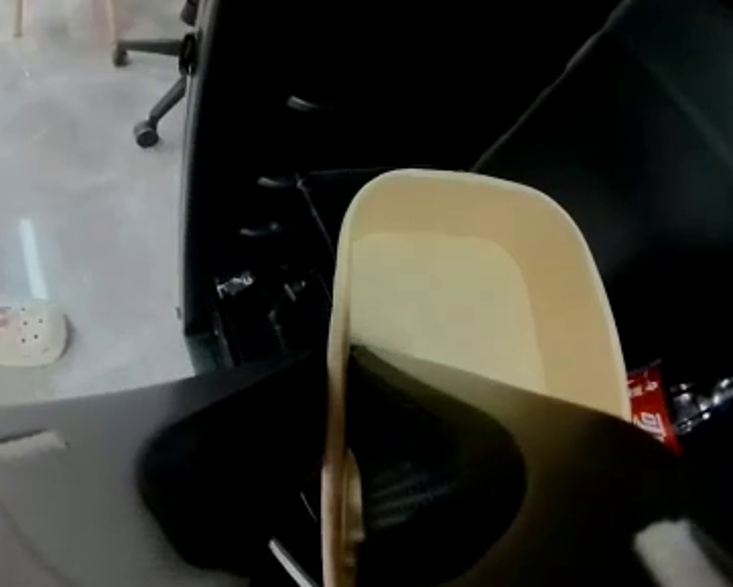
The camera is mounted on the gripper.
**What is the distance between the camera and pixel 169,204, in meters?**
~0.547 m

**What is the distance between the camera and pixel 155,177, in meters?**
~0.544 m

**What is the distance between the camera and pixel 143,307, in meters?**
~0.487 m

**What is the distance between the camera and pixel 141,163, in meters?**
~0.535 m

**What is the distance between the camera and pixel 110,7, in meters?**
~0.474 m

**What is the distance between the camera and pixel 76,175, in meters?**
~0.468 m

